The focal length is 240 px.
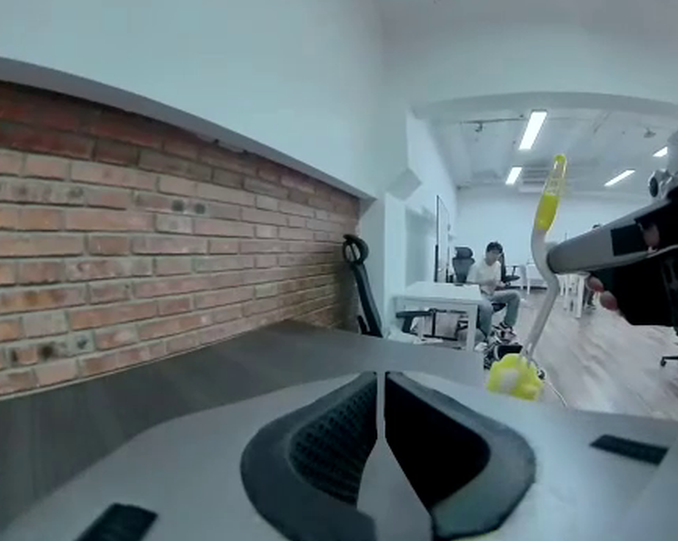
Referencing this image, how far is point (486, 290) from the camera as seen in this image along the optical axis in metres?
2.509

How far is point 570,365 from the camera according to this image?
4.973 ft

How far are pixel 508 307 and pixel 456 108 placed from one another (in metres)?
2.288

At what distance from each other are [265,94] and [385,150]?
37.96 inches

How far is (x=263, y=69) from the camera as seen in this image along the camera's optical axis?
25.66 inches

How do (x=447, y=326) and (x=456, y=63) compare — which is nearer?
(x=456, y=63)

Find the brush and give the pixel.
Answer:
(544, 280)

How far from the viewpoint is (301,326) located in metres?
0.961

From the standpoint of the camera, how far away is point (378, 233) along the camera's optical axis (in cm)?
151.5

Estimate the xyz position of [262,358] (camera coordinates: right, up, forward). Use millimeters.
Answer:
(-226, -256, 667)

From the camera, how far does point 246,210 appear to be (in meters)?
0.851

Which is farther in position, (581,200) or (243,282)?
(581,200)

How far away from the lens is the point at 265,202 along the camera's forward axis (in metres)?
0.919

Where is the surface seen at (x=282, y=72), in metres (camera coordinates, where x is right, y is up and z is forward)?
(-0.236, 0.728, 0.719)

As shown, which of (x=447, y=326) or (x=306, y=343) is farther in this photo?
(x=447, y=326)

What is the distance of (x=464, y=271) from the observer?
2713mm

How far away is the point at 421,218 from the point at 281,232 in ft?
6.349

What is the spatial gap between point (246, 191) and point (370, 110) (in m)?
1.028
